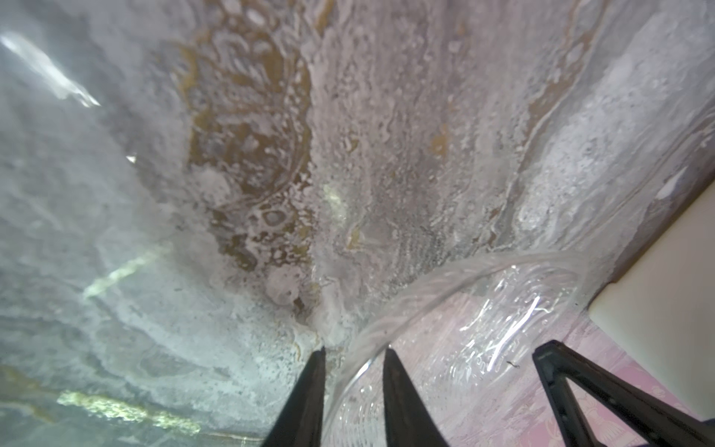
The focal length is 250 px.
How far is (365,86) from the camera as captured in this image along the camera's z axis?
0.061m

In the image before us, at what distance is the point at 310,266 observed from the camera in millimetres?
85

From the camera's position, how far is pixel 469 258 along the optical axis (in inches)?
4.61

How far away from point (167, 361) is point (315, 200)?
0.072 metres

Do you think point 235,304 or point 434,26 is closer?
point 434,26

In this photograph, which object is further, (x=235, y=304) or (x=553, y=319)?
(x=553, y=319)

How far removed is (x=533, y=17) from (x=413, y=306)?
10.7 cm

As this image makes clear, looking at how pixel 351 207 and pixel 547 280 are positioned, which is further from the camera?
pixel 547 280

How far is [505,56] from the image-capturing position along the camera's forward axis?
0.070m

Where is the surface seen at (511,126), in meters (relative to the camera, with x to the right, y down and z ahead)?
(0.052, -0.029, 0.084)

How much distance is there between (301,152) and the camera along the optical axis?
6.4 cm

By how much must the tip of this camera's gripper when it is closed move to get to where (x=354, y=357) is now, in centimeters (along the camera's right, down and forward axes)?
(0.1, 1.4, 3.2)

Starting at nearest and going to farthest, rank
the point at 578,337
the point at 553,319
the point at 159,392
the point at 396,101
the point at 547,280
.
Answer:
the point at 396,101
the point at 159,392
the point at 547,280
the point at 553,319
the point at 578,337

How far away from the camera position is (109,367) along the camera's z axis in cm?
7.7

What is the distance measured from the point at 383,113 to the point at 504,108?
0.043 m

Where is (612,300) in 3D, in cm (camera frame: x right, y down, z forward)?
(21.7, 6.4, 21.1)

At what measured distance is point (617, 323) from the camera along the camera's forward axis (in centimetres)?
20.8

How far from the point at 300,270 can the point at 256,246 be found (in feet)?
0.058

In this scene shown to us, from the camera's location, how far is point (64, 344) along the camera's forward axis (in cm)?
6.8

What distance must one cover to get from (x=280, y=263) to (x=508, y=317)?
168 mm

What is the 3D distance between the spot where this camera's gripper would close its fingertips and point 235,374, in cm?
4.8

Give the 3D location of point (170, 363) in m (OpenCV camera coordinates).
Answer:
(-0.062, 0.046, 0.085)

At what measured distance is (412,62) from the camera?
2.45 inches

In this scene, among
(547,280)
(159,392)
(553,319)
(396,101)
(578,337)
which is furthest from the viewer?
(578,337)

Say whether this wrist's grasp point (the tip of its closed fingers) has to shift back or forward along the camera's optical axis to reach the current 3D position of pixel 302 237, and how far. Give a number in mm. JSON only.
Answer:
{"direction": "back", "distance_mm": 17}

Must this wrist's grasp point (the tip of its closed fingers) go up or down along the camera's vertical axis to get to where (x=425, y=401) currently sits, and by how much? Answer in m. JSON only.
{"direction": "down", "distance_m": 0.087}

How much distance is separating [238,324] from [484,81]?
0.347ft
